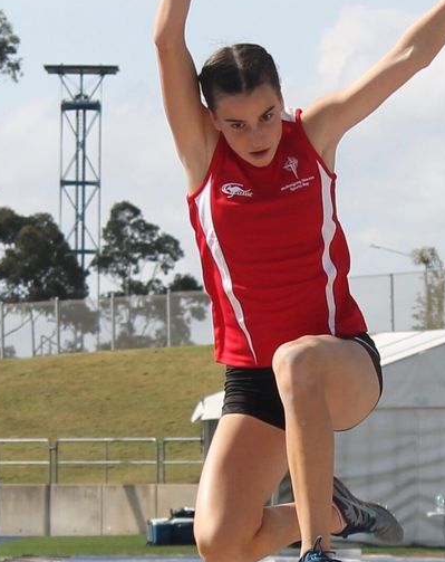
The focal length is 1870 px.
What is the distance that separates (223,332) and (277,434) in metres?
0.37

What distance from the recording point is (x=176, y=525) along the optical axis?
123 ft

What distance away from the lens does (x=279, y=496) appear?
116ft

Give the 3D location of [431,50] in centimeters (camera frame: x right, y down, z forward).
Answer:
(64, -71, 578)

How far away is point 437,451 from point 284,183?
31.7 metres

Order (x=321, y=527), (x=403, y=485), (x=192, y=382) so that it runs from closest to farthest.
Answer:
(x=321, y=527), (x=403, y=485), (x=192, y=382)

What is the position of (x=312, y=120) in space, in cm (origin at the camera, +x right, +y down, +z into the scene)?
(28, -50, 580)

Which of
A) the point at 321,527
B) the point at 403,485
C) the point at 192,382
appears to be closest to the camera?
the point at 321,527

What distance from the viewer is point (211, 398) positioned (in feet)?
120

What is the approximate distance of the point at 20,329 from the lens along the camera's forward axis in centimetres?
6531

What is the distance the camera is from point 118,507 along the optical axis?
138 feet

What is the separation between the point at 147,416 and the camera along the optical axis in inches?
2195

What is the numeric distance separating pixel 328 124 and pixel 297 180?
0.22 meters

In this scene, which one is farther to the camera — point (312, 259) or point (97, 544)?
point (97, 544)

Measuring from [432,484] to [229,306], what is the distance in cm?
3151

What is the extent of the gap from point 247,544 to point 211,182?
1.15 meters

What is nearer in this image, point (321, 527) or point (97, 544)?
point (321, 527)

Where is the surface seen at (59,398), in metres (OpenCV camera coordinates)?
(-5.08, 3.66, 58.45)

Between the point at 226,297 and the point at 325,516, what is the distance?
2.51 feet

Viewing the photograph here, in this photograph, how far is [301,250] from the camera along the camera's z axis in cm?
576

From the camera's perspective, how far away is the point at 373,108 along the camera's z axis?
19.1 feet

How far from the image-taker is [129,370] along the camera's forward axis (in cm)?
6110
